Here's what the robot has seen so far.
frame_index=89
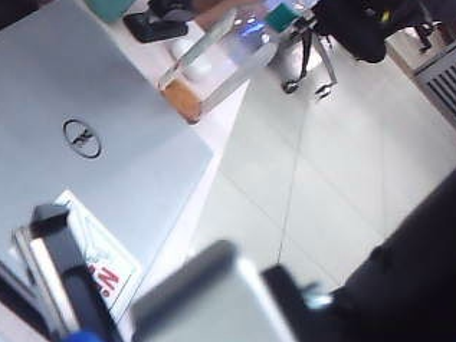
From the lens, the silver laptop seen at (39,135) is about 0.51 m away.
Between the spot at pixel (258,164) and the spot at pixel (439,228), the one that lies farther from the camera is the spot at pixel (258,164).
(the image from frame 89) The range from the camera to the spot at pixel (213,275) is 0.10 m.
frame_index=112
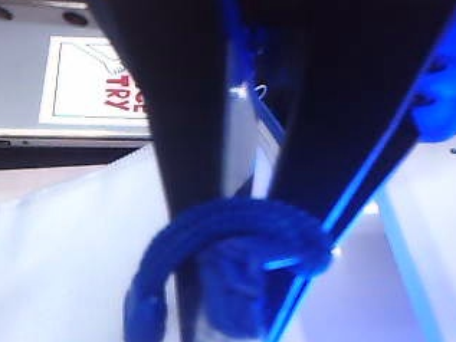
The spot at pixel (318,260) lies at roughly 0.11 m from the camera.
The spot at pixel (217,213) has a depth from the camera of 0.11 m.
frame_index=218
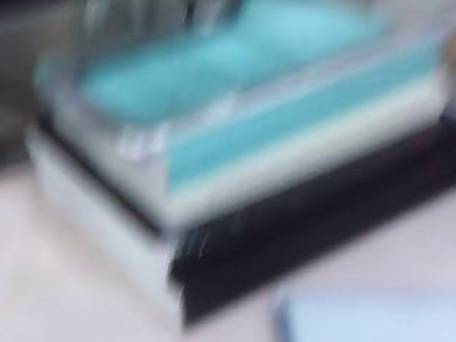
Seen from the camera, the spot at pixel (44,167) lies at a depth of 0.50 m.
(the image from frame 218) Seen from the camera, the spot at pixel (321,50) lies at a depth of 0.51 m.
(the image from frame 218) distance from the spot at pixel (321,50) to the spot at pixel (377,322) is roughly 0.21 m
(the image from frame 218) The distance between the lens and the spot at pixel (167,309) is 0.40 m.
